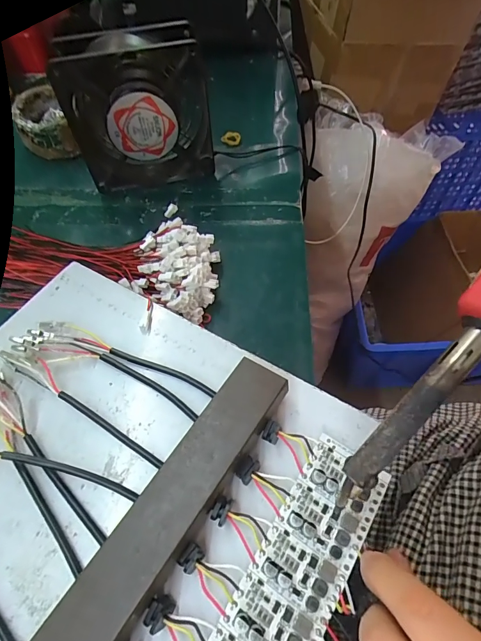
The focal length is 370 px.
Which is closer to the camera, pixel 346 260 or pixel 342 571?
pixel 342 571

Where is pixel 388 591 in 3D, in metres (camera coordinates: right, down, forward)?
(0.057, 0.104, 0.141)

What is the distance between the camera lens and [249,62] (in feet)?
1.661

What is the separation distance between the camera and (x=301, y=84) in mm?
601

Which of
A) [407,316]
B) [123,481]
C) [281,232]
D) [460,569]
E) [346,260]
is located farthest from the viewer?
[407,316]

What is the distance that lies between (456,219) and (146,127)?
903 millimetres

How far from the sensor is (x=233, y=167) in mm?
385

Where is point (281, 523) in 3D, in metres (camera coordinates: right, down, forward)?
(0.021, 0.102, 0.184)

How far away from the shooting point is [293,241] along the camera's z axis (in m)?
0.325

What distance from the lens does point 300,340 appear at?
28.4cm

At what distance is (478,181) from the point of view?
1037 mm

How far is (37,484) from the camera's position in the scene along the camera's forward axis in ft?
0.646

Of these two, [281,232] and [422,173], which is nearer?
[281,232]

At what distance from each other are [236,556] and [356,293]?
723 mm

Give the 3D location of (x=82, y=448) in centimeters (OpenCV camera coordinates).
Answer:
(-9.0, 7.3, 21.1)

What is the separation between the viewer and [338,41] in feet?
2.493

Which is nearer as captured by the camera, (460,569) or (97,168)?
(460,569)

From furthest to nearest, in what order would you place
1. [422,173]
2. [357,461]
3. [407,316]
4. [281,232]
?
[407,316] → [422,173] → [281,232] → [357,461]

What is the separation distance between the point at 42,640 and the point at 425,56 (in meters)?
1.047

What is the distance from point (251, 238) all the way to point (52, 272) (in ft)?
0.560

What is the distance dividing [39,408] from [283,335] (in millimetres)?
172

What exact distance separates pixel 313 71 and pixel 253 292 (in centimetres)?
77.5

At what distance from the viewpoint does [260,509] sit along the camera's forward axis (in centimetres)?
19.0
